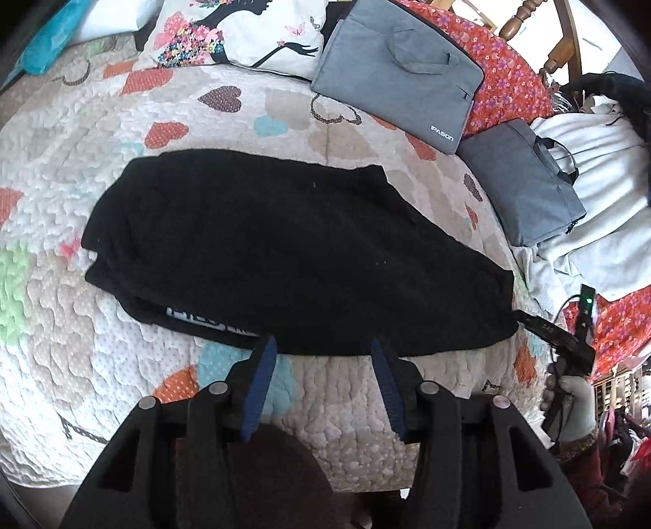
**I'm wondering how far the spot at pixel (271, 434) is from the black pants at (293, 252). A rough figure will do. Don't use digits.**
one hundred fifty-three millimetres

**Given the black pants at (293, 252) and the spot at pixel (271, 434), return the one closer to the camera.**
the spot at pixel (271, 434)

**Find the depth of the spot at pixel (367, 412). A rough figure will do. Don't use digits.**
two hundred one millimetres

**Based on this photo, what's the distance between the spot at pixel (357, 461) and the spot at pixel (344, 236)? A rough figure will do. Don't use digits.**
two hundred twenty-eight millimetres

**How far do you reckon the spot at pixel (367, 412) is from the spot at pixel (374, 66)? A rough figure will do. Don't use digits.**
five hundred sixty-seven millimetres

**Of the spot at pixel (374, 66) and the spot at pixel (357, 461), which sits deeper in the scene?**
the spot at pixel (374, 66)

**Report the depth value at the spot at pixel (344, 236). A rough figure will do. Don't use digits.**
two hundred forty-seven millimetres

**The spot at pixel (301, 259) is less than 160 millimetres from camera, true?**
no

